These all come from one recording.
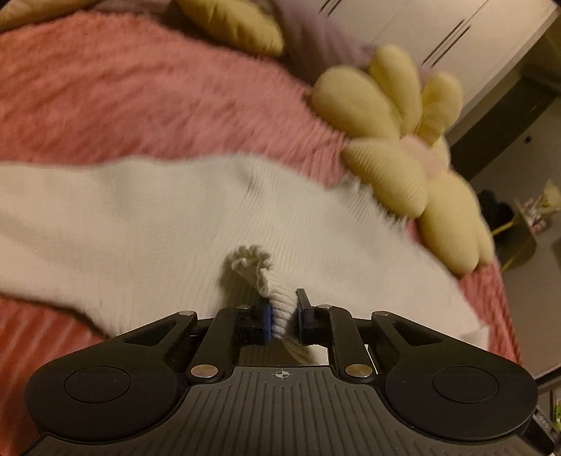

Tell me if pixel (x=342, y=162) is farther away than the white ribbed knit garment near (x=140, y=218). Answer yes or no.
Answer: Yes.
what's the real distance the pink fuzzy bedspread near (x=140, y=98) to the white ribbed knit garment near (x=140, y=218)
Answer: Around 6.5 inches.
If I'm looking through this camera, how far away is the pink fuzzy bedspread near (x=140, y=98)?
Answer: Around 9.2 inches.
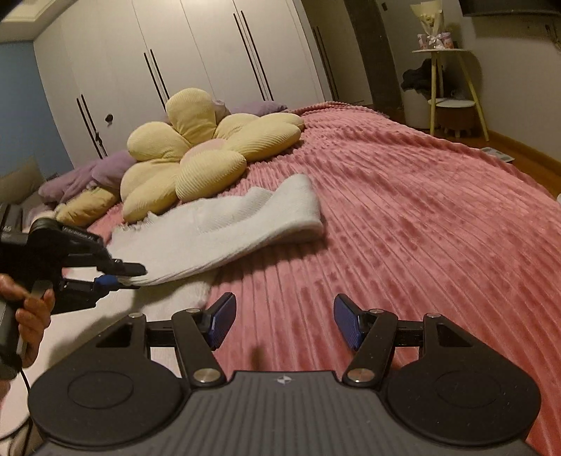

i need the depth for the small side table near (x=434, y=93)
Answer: Around 56.4 inches.
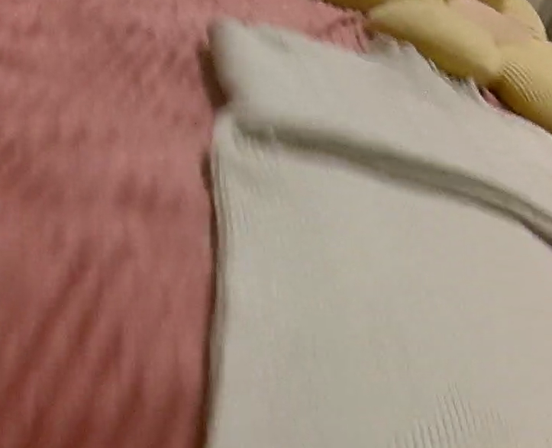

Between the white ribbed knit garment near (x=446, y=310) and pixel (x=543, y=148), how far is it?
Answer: Around 13.1 inches.
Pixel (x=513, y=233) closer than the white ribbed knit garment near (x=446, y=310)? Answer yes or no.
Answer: No.
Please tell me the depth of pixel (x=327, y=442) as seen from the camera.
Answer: Around 7.1 inches.
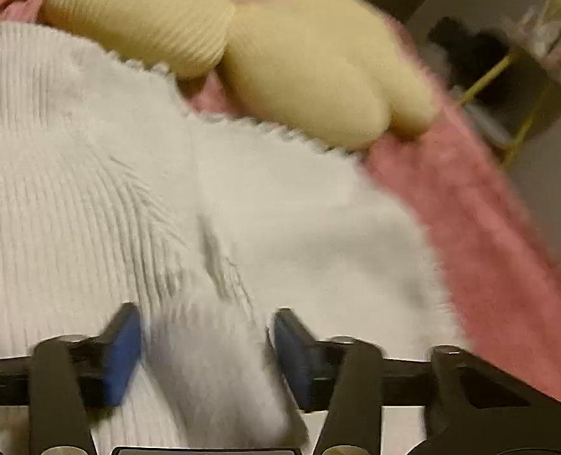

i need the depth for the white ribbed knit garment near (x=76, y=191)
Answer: Around 6.8 inches.
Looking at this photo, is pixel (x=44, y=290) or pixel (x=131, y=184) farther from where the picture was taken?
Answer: Pixel (x=131, y=184).
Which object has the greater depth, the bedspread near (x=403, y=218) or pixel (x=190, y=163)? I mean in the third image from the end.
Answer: Pixel (x=190, y=163).
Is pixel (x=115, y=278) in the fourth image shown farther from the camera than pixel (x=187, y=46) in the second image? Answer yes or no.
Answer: No.
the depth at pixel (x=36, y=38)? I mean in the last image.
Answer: Around 9.1 inches.
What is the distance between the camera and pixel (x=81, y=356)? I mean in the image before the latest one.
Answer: Around 7.3 inches.
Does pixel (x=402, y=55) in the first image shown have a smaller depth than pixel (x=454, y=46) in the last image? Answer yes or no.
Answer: Yes.
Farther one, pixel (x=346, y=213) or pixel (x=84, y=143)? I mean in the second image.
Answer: Pixel (x=84, y=143).
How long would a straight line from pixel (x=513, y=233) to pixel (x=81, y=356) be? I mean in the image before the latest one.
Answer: Around 11.4 inches.
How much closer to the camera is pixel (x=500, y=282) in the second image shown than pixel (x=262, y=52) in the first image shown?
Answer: 13.1 inches.
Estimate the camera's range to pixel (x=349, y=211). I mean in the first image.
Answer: Around 11.2 inches.
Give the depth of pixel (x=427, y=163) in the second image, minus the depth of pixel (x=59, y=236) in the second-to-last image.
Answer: 3.3 inches.
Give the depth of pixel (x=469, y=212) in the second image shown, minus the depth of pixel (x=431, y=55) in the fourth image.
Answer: -80.0 inches.
